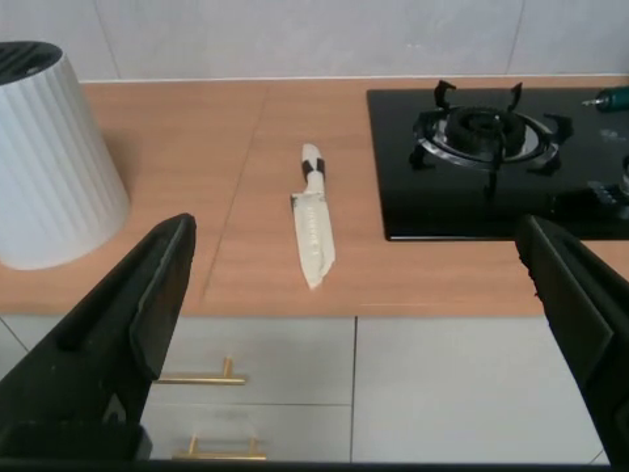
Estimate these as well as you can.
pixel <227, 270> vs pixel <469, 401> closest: Pixel <227, 270>.
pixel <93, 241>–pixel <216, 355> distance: 188 millimeters.
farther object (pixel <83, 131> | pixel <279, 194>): Pixel <279, 194>.
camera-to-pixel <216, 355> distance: 500 millimeters.
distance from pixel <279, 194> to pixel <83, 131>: 232 millimeters.
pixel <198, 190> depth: 577 millimeters.
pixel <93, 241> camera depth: 481 millimeters.
